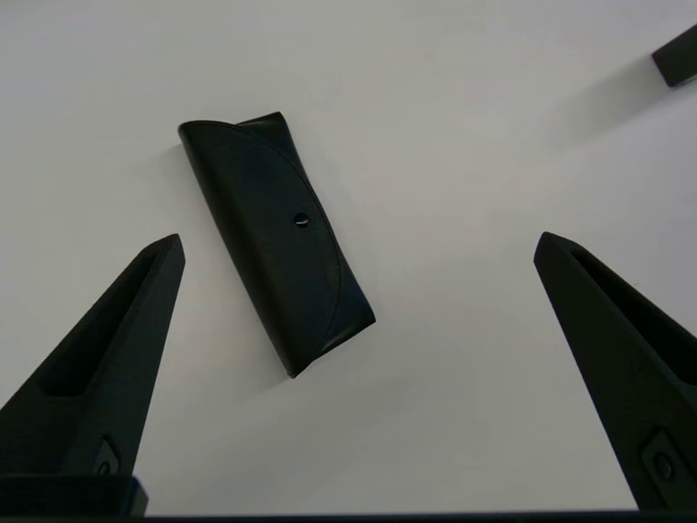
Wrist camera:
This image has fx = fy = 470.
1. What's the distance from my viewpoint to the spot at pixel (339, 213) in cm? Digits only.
34.1
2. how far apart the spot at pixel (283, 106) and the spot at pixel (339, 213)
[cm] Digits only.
8.9
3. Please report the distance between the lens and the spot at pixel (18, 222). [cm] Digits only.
30.8
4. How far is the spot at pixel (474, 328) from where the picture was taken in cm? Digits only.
34.8
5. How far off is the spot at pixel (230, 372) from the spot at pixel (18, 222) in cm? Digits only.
17.6
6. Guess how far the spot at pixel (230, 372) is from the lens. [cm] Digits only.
31.9
